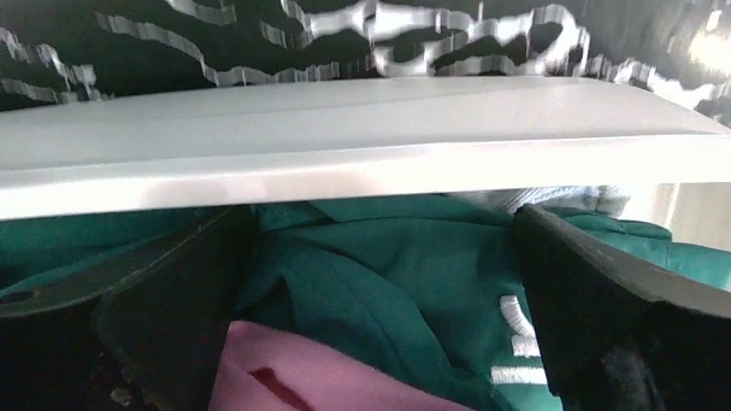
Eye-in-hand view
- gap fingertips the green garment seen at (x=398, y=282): 23 mm
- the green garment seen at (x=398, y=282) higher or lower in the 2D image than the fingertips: lower
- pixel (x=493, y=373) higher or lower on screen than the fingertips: lower
